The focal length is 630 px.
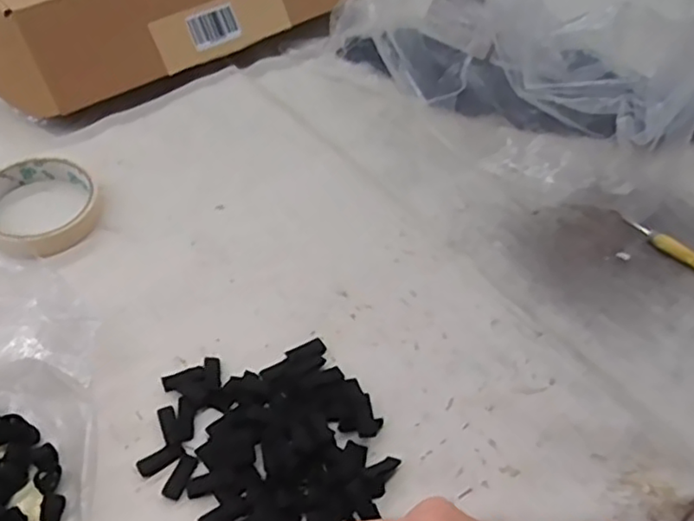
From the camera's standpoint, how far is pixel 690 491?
0.372 meters

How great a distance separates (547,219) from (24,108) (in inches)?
17.36

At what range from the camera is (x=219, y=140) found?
20.55 inches

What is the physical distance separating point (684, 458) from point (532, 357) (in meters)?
0.102

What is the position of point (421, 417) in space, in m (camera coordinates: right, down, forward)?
(0.044, 0.095, 0.381)

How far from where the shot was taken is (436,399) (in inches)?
15.36

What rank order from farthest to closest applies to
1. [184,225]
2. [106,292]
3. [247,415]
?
[184,225]
[106,292]
[247,415]

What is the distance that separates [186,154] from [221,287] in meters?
0.138

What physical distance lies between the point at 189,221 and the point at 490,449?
26.1 cm

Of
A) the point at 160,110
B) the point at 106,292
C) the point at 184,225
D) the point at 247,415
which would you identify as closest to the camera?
the point at 247,415

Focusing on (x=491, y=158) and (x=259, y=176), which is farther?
(x=491, y=158)

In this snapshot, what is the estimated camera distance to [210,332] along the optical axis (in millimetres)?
404

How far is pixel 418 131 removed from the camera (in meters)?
0.577

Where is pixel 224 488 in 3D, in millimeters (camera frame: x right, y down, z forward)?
(-67, 124, 333)

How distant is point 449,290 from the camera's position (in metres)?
0.452

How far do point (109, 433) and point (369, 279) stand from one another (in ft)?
0.654

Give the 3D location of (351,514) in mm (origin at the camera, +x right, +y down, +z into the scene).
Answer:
(2, 135, 331)

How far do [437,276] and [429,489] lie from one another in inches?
6.34

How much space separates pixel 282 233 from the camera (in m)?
0.466

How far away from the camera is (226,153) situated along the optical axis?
513 millimetres

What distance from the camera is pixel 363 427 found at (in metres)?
0.362

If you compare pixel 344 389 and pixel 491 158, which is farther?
pixel 491 158

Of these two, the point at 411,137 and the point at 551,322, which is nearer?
the point at 551,322
